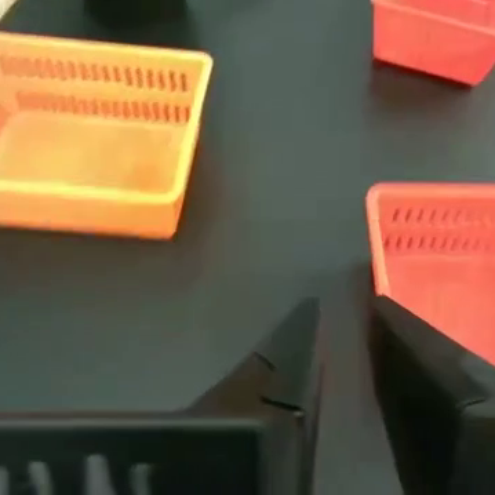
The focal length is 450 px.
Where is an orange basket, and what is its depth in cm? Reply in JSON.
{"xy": [42, 138], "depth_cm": 30.0}
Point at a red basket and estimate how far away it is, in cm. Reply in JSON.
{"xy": [446, 37], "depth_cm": 33.3}
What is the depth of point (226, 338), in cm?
24.4
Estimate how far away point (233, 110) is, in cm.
33.2
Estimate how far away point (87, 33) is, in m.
0.362
